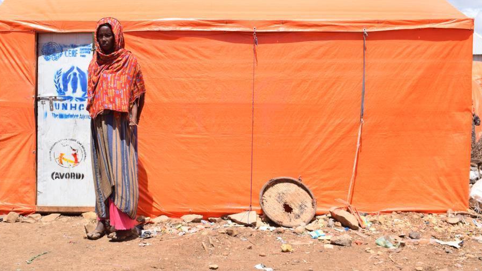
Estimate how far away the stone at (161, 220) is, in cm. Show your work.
Edges: (151, 221), (169, 217)
True span ≈ 20.0 cm
Span in pixels = √((169 − 151)² + (221 − 217)²) = 18 px
Focal length ≈ 500 px
Depth = focal length × true span ÷ span in pixels = 500 × 20.0 ÷ 18 = 555.6 cm
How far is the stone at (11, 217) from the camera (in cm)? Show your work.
Edges: (3, 217), (19, 217)
True span ≈ 17.1 cm
Span in pixels = 19 − 3 = 16 px
Depth = focal length × true span ÷ span in pixels = 500 × 17.1 ÷ 16 = 534.4 cm
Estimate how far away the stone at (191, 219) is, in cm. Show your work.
Edges: (181, 218), (202, 218)
True span ≈ 23.3 cm
Span in pixels = 202 − 181 = 21 px
Depth = focal length × true span ÷ span in pixels = 500 × 23.3 ÷ 21 = 554.8 cm
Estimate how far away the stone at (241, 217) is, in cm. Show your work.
Edges: (228, 217), (257, 217)
True span ≈ 30.4 cm
Span in pixels = 257 − 228 = 29 px
Depth = focal length × true span ÷ span in pixels = 500 × 30.4 ÷ 29 = 524.1 cm
